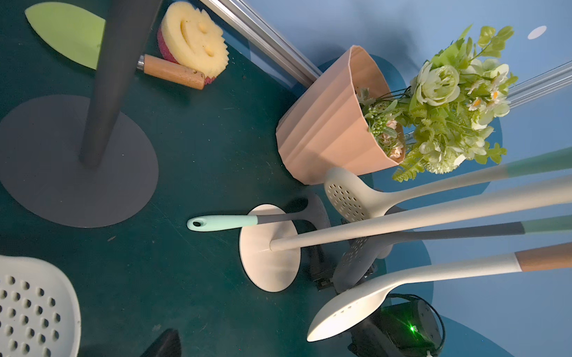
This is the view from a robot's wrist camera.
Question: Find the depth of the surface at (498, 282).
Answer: about 552 mm

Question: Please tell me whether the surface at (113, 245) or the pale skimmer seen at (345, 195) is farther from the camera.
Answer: the pale skimmer seen at (345, 195)

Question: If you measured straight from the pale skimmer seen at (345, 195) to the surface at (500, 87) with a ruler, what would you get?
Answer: about 242 mm

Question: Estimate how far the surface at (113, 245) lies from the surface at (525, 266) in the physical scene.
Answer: about 376 mm

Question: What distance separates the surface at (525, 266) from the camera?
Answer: about 194 mm

